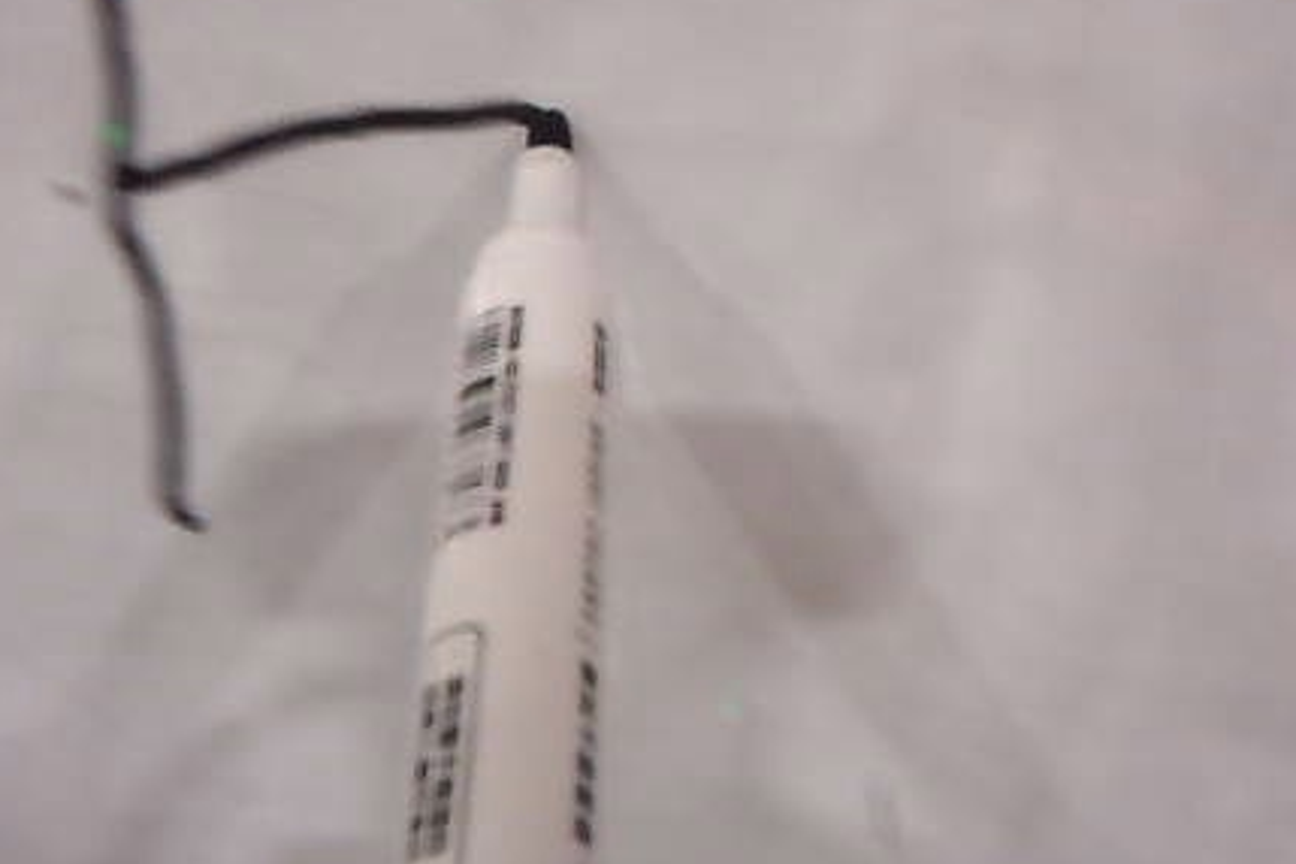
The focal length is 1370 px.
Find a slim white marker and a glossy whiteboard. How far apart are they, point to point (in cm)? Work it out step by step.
Slim white marker: at (502, 669), depth ≈ 10.3 cm
Glossy whiteboard: at (1083, 367), depth ≈ 15.4 cm
Offset across the image ≈ 6.6 cm
Depth offset = 15.4 - 10.3 = 5.1 cm
Total distance = √(offset across the image² + depth offset²) = √(6.6² + 5.1²) = 8.3 cm
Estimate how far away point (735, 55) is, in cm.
14.2
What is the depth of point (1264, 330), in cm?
15.1
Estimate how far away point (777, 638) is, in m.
0.172
